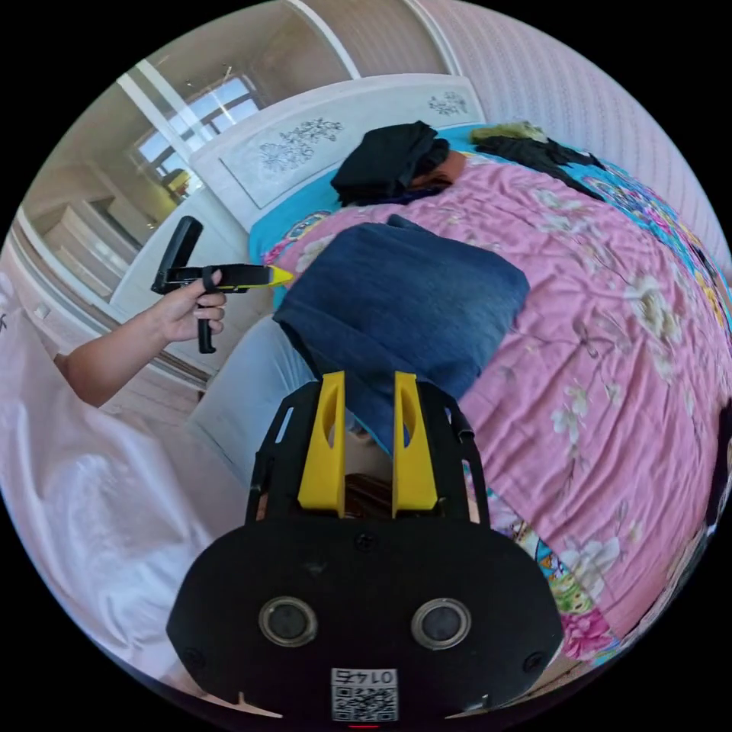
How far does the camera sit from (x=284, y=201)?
2.844ft

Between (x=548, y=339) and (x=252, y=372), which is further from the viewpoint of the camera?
(x=252, y=372)

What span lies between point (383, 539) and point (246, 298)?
5.346 feet

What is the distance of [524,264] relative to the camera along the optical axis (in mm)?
291

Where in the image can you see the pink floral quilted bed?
(610, 366)

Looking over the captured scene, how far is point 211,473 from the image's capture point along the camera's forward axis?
0.767 ft

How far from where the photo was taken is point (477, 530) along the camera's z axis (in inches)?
1.72

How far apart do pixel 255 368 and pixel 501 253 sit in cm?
52.1

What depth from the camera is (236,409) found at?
32.9cm

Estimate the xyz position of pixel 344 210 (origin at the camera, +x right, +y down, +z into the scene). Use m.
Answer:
(-0.069, -0.528, 0.575)

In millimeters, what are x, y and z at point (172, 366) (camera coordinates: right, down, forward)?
(-1512, -60, 1270)

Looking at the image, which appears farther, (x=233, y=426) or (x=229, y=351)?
(x=229, y=351)

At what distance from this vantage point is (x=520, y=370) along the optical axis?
24.1 cm

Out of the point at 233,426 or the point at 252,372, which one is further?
the point at 252,372

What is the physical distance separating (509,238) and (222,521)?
66.3cm

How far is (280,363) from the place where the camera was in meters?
0.412

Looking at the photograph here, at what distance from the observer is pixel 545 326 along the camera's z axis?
0.807ft

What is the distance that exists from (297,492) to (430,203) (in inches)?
26.47
